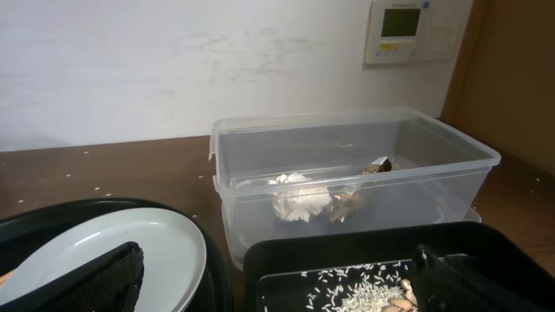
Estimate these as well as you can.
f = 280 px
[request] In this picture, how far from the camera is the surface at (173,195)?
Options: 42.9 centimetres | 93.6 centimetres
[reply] 42.9 centimetres
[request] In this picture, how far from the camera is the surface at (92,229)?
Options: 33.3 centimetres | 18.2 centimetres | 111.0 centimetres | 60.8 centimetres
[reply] 33.3 centimetres
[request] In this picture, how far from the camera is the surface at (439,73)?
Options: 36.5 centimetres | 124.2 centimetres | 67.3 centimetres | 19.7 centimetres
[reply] 67.3 centimetres
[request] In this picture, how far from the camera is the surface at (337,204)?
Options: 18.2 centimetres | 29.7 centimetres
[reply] 29.7 centimetres
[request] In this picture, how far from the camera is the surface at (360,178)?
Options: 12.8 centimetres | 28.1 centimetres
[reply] 28.1 centimetres
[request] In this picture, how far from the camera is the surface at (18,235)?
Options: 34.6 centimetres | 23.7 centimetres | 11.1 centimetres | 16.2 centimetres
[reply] 34.6 centimetres
